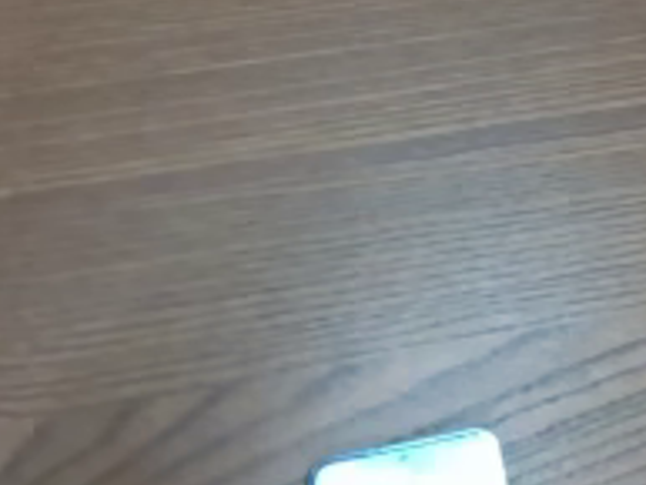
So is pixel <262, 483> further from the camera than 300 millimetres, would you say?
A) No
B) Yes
B)
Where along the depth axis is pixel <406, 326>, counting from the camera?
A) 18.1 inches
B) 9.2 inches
A)
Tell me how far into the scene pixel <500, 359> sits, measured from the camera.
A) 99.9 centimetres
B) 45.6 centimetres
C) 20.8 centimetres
B)
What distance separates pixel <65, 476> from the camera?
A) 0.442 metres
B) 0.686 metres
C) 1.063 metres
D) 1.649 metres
A)
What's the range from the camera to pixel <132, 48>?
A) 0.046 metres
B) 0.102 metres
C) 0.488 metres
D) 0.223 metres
C)
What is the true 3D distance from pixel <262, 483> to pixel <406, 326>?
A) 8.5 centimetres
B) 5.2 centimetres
A)
